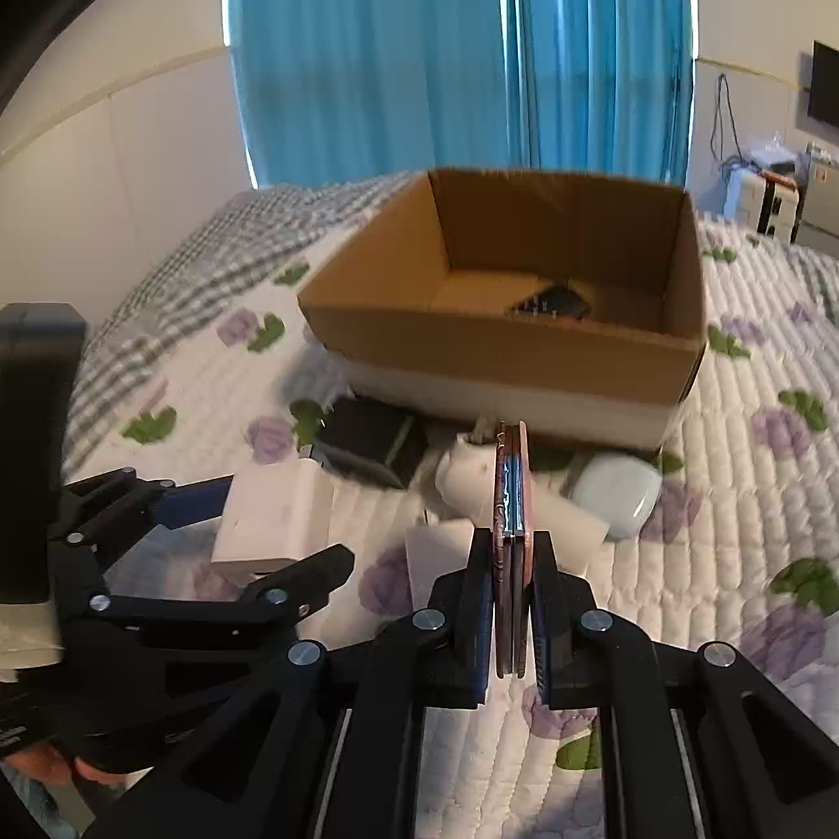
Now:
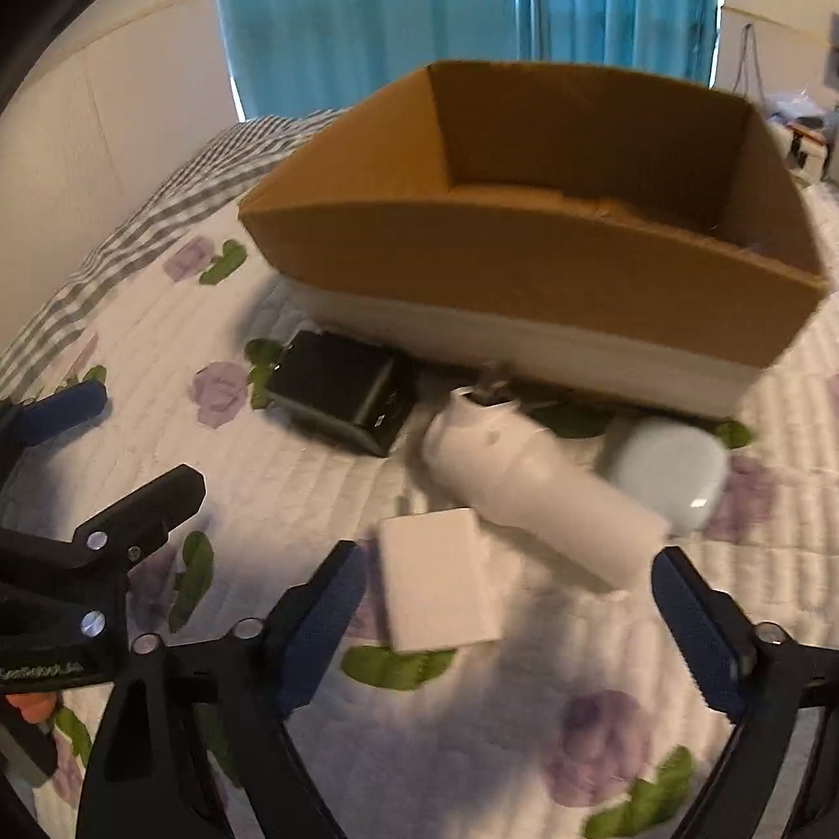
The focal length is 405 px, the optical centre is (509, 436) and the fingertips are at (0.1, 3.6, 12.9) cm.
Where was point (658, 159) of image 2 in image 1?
[613, 245]
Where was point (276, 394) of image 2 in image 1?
[321, 442]
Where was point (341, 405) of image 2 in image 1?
[373, 452]
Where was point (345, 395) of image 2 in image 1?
[377, 446]
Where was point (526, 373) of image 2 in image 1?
[507, 421]
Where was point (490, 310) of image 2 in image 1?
[480, 380]
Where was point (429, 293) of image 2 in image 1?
[440, 372]
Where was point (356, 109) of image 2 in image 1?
[376, 217]
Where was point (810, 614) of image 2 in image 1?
[728, 592]
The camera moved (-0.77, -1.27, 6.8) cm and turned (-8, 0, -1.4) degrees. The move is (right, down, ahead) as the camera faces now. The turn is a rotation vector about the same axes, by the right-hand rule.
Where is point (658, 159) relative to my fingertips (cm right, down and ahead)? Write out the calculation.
Same point in image 1: (613, 245)
Lens distortion: too large to triangulate
Depth ≈ 20.8 cm
Right of the camera ≈ 9.9 cm
Down from the camera ≈ -18.4 cm
From the fingertips = (right, down, depth) - fingertips = (9.9, -18.4, 20.8) - (0.1, 3.6, 12.9) = (9.8, -22.0, 7.9) cm
Would the fingertips close on that exact spot? no
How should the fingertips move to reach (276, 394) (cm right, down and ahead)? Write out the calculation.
Same point in image 1: (321, 442)
Lens distortion: too large to triangulate
Depth ≈ 16.7 cm
Right of the camera ≈ -11.0 cm
Down from the camera ≈ -2.0 cm
From the fingertips = (right, down, depth) - fingertips = (-11.0, -2.0, 16.7) - (0.1, 3.6, 12.9) = (-11.1, -5.6, 3.8) cm
Would the fingertips close on that exact spot? no
